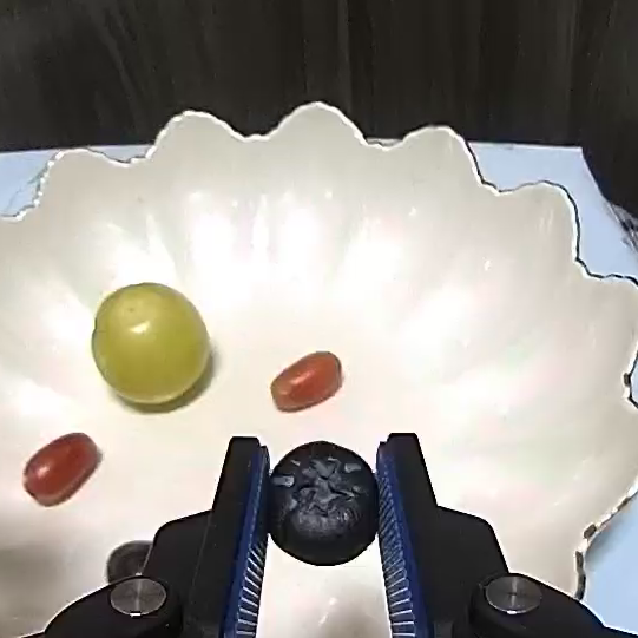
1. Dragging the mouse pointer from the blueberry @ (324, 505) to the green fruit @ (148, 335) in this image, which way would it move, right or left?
Left.
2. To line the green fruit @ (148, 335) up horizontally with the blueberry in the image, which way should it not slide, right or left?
Left.
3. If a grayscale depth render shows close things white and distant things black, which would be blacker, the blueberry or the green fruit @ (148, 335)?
The green fruit.
